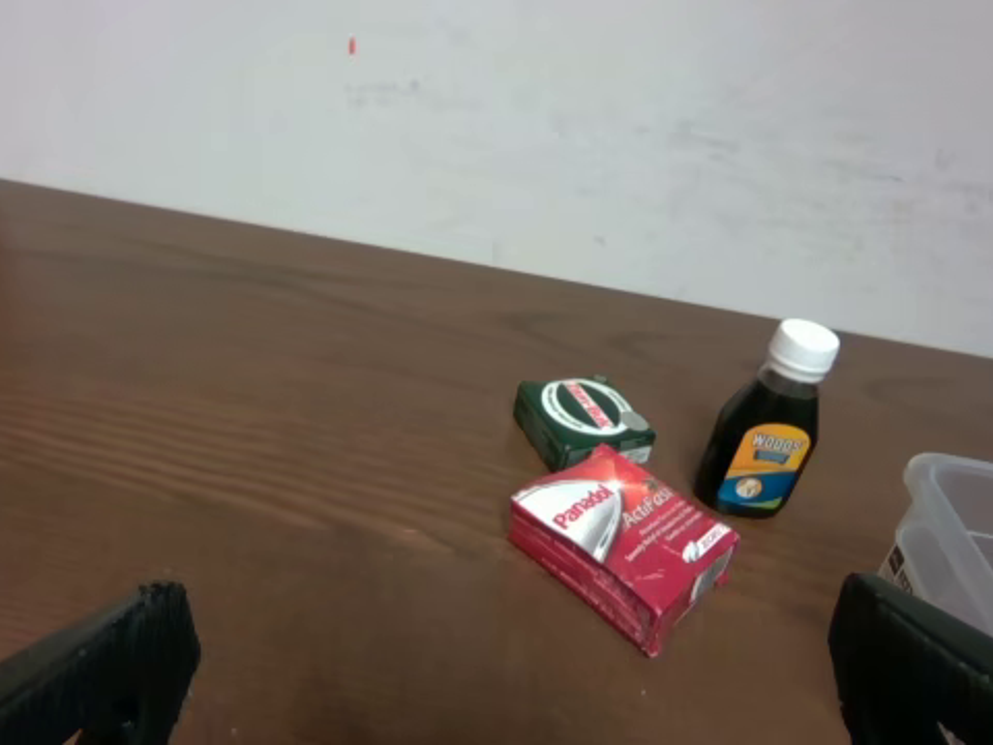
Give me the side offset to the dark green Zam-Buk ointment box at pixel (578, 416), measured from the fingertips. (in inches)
1.8 inches right.
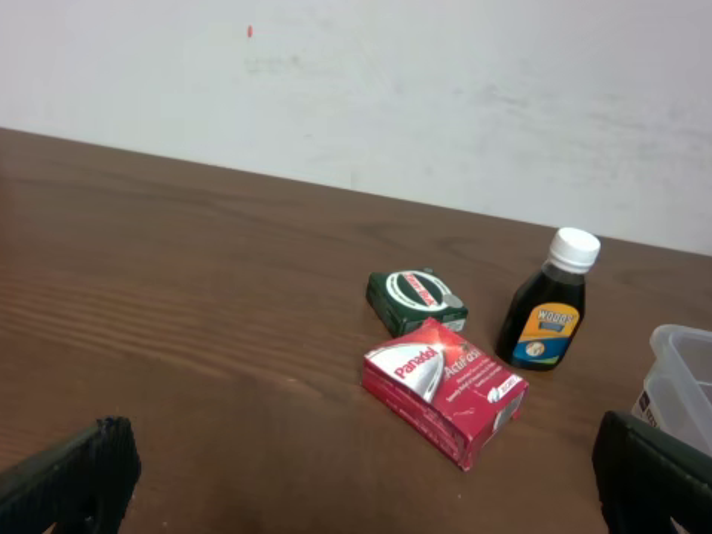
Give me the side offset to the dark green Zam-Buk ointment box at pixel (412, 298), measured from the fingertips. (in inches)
1.8 inches right.
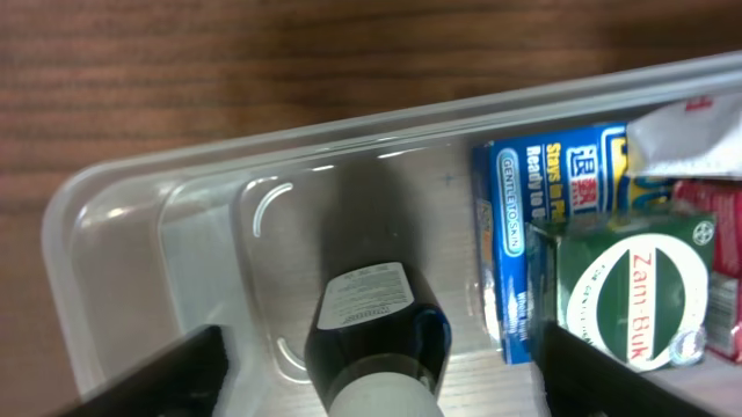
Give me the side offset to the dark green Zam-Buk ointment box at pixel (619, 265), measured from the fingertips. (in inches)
3.5 inches right.
